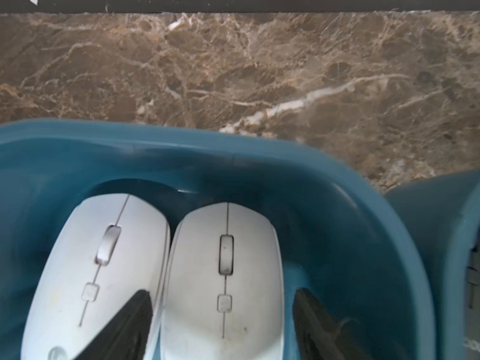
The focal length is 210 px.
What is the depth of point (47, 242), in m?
0.108
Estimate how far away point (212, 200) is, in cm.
12.1
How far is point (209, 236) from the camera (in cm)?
10.5
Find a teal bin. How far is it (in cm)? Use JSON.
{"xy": [2, 191], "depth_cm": 8.1}
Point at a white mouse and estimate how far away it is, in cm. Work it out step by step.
Position in the image: (224, 301)
Edges: (164, 286), (283, 286)
Apparent size = 283 - 164 = 119 px
Real size ≈ 5.5 cm
Distance from the camera = focal length × real size / apparent size = 210 × 5.5 / 119 = 9.7 cm
